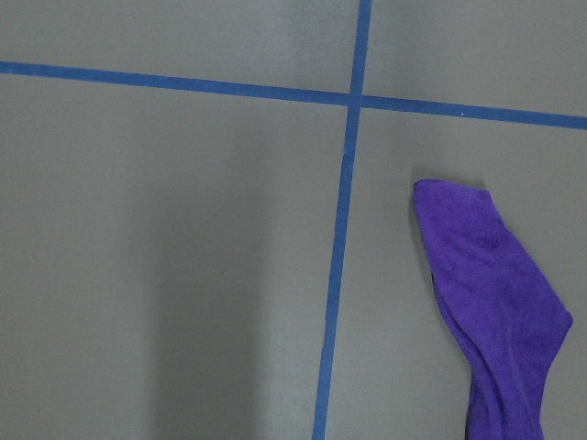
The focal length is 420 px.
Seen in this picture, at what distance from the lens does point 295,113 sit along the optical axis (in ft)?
1.13

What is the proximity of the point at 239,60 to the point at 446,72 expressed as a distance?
0.549 feet

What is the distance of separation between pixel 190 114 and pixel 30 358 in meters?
0.24

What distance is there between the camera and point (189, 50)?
13.67 inches

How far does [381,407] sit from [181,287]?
0.19 m

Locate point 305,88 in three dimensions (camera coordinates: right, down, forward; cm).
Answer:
(0.9, -10.6, 34.4)

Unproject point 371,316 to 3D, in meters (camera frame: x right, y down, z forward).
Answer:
(0.063, 0.080, 0.345)

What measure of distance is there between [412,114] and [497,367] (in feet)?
0.67

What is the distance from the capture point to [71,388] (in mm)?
350

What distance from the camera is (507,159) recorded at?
1.123 feet

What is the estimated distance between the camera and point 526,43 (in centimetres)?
34.0

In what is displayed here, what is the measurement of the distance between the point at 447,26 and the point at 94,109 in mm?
295

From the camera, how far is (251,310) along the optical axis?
1.137 ft

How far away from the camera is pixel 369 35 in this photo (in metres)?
0.34

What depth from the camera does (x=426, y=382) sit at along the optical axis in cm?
34.6

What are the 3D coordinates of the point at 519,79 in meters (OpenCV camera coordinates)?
(0.181, -0.112, 0.340)

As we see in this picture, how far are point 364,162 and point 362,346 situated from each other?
150mm

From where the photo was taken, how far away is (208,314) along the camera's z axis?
348 millimetres
